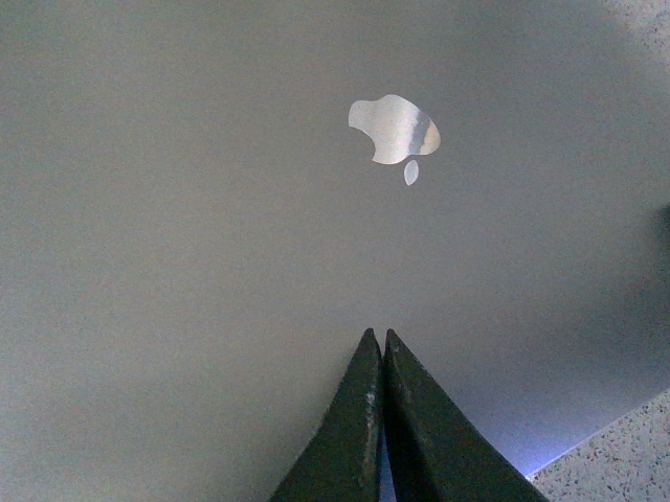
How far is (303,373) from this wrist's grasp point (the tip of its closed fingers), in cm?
1.8

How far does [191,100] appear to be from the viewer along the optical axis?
135 millimetres

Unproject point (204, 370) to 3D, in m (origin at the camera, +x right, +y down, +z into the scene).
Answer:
(-0.031, 0.027, 0.100)

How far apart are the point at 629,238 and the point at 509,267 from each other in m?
0.05

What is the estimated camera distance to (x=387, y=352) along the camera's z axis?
9.0cm

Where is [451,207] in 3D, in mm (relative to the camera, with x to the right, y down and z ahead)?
(37, -16, 132)

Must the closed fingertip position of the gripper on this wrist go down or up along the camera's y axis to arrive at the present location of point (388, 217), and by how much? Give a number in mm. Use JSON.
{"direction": "up", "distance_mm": 34}

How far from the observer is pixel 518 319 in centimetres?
11.8

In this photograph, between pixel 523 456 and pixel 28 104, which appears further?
pixel 28 104

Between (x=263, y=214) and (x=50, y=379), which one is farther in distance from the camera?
(x=263, y=214)

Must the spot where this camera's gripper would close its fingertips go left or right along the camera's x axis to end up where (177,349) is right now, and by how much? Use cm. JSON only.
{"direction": "left", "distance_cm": 4.7}

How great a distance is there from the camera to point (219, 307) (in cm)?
10.7

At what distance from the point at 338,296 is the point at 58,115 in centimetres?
10.2

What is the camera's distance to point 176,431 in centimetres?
9.4

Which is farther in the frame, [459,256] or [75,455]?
[459,256]

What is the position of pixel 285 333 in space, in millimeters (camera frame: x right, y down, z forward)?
(-12, 19, 107)

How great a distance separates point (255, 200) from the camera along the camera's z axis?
122 mm

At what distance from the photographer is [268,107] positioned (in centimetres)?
13.8

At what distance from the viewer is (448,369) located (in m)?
0.11

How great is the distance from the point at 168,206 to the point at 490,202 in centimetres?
9.9

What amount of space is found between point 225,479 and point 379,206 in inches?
3.26

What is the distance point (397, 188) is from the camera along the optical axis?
0.13m

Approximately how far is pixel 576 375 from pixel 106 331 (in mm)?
125

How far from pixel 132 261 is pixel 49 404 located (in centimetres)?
3.7

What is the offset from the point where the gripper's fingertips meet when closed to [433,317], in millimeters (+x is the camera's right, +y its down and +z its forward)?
(18, -5, 12)
